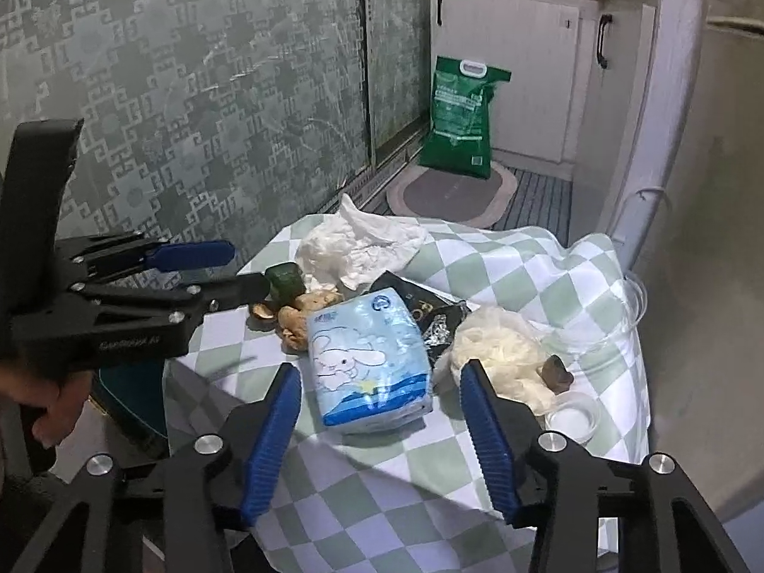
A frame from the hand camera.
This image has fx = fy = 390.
Judging by the image, how wide do you think the blue-and-white tissue pack is?
Answer: Around 5.8 centimetres.
Which object has the greater depth, the green rice bag or the blue-and-white tissue pack?
Answer: The green rice bag.
